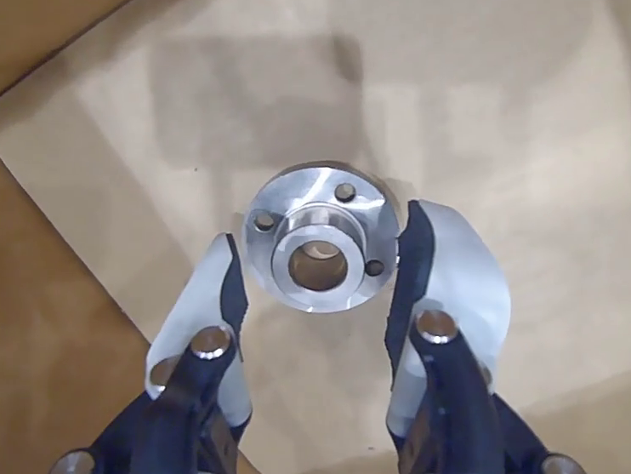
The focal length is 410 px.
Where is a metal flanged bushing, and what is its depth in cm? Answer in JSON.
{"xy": [321, 229], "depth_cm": 12.2}
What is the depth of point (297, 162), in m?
0.14
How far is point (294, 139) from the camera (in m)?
0.13
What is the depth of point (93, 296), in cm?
15.8
